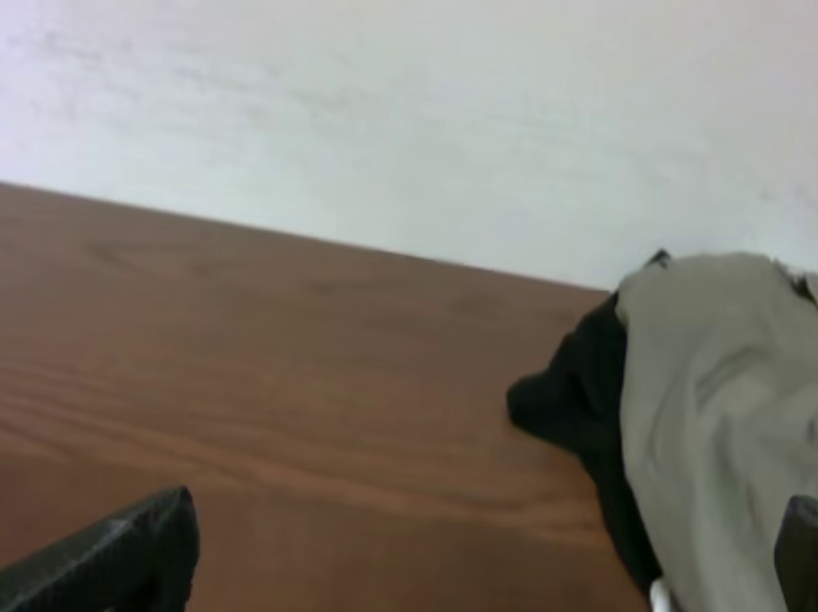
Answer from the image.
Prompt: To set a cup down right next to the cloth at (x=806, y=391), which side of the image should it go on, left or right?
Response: right

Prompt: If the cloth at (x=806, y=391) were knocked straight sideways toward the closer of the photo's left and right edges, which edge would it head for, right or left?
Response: right

